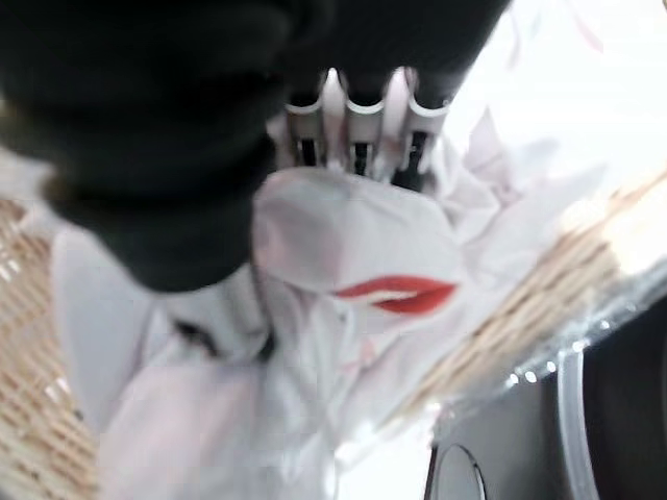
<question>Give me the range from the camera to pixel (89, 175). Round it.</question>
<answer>approx. 8 cm</answer>
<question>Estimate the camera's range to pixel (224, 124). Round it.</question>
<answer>approx. 8 cm</answer>
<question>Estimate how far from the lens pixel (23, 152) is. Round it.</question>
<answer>approx. 8 cm</answer>
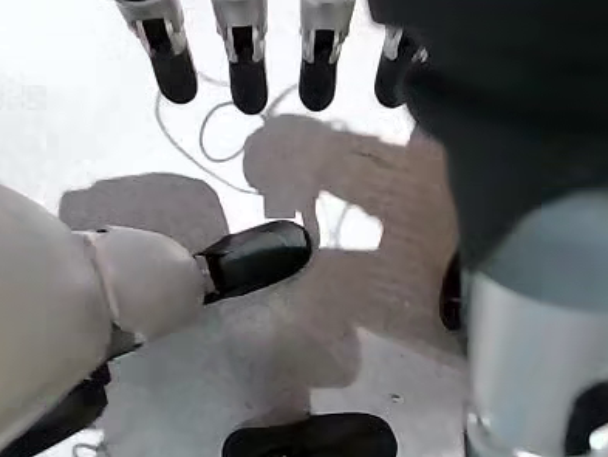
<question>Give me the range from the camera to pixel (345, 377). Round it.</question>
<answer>approx. 56 cm</answer>
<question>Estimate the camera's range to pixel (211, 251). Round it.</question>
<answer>approx. 52 cm</answer>
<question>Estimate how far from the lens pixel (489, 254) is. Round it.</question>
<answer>approx. 8 cm</answer>
